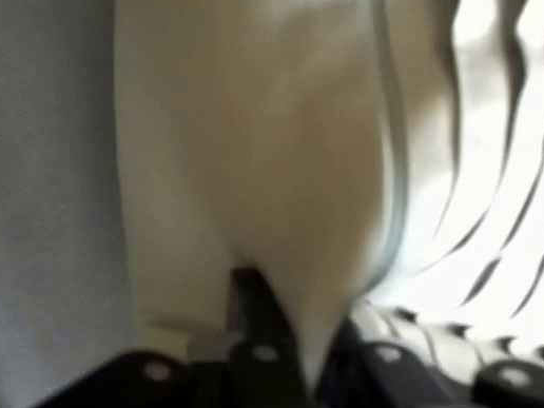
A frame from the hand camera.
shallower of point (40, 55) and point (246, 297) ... point (246, 297)
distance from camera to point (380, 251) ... 15.3 centimetres
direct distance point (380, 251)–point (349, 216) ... 0.9 centimetres
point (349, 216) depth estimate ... 15.3 centimetres
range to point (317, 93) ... 16.0 centimetres
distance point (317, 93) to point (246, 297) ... 4.3 centimetres
